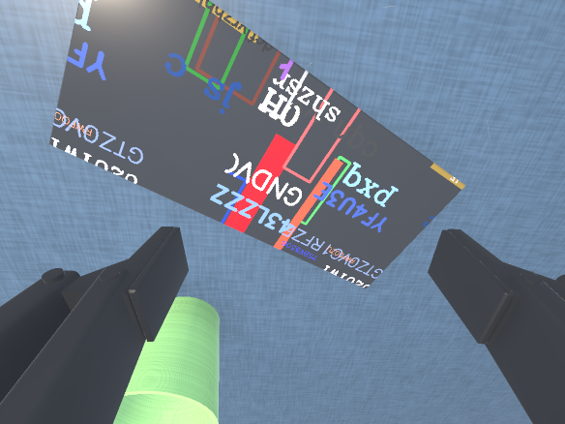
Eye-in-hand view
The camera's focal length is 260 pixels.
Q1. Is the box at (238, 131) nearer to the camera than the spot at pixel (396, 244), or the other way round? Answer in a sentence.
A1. Depth-wise, of the spot at pixel (396, 244) and the box at (238, 131), the nearer is the box at (238, 131).

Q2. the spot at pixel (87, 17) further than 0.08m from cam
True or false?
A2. True.

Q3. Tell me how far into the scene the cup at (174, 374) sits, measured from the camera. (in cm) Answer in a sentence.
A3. The cup at (174, 374) appears at a camera distance of 16.8cm.

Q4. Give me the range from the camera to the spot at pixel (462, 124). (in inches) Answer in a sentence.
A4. Seen from the camera, the spot at pixel (462, 124) lies at a depth of 6.9in.

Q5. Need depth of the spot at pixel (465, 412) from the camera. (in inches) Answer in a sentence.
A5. The spot at pixel (465, 412) has a depth from the camera of 14.6in.

